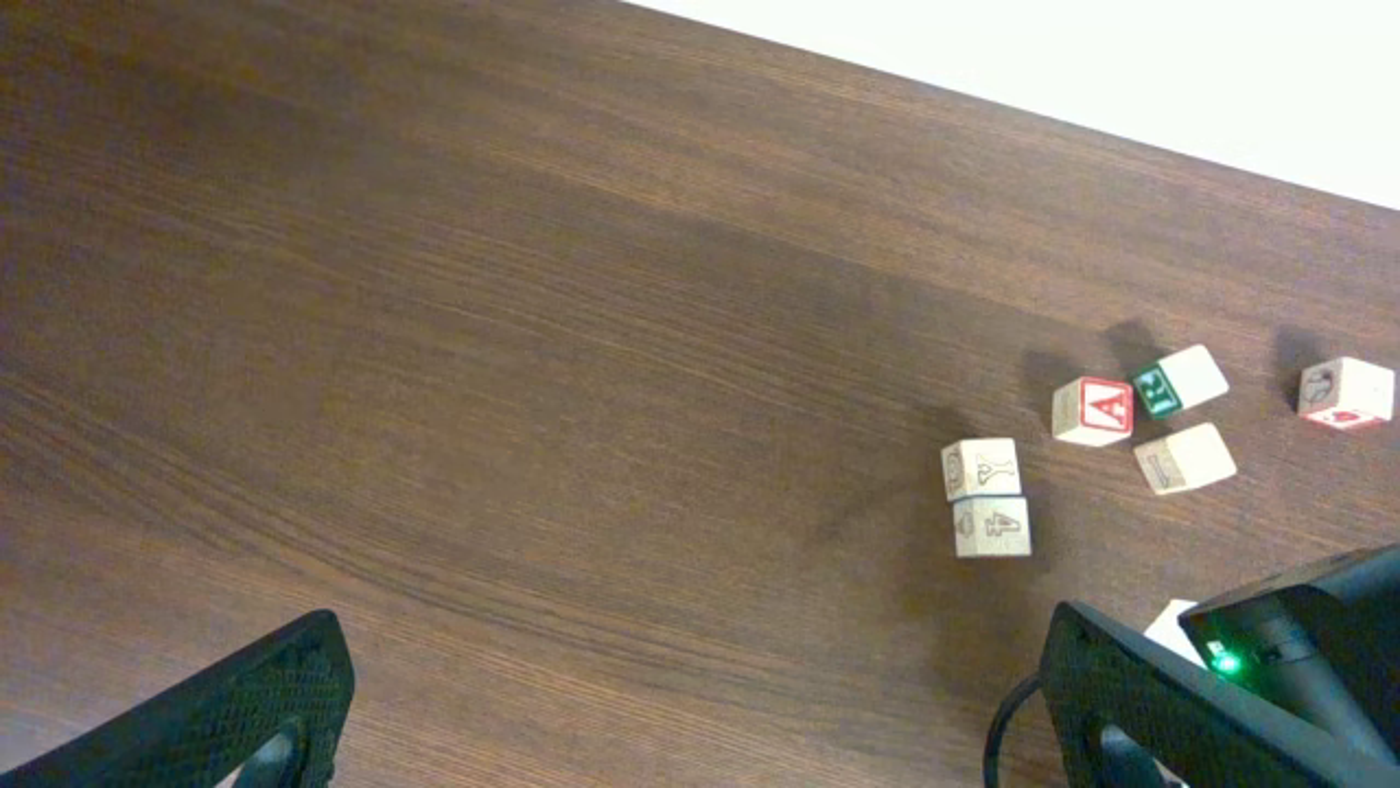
the block at 1184,460 width across (cm): 3
